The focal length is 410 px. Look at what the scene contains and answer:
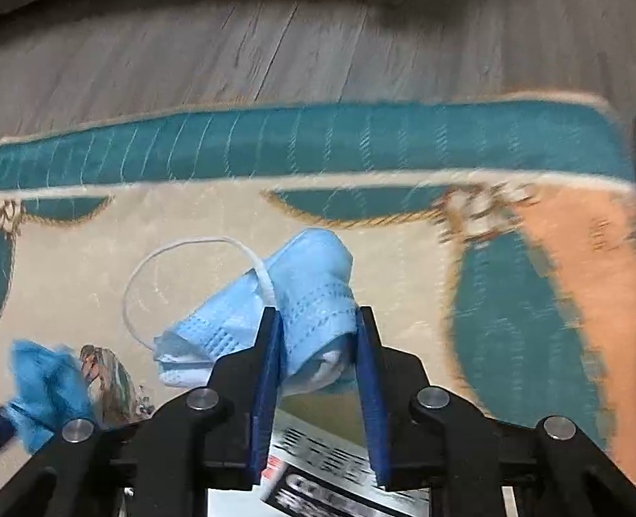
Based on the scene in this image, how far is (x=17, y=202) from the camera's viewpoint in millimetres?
249

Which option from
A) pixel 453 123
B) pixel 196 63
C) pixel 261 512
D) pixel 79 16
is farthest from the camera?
pixel 79 16

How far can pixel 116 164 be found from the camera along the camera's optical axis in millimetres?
235

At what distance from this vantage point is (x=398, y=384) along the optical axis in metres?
0.085

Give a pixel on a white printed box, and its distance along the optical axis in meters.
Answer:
[323,507], 0.137 meters

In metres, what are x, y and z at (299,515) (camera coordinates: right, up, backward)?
(-0.007, -0.098, -0.134)

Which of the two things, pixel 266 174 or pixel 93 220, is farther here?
pixel 93 220

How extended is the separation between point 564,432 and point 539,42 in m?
0.601

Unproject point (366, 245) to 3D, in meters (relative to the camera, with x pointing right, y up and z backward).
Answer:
(0.023, 0.006, -0.193)

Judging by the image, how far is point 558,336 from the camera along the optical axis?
16.1cm

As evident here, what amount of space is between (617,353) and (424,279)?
0.336 feet

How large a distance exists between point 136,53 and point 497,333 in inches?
28.42

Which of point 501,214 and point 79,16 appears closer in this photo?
point 501,214

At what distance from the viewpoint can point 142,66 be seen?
1.974 feet

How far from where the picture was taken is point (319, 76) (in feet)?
1.707

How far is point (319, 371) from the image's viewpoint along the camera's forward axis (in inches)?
4.48

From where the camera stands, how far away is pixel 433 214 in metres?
0.187

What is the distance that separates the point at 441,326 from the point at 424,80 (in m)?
0.415
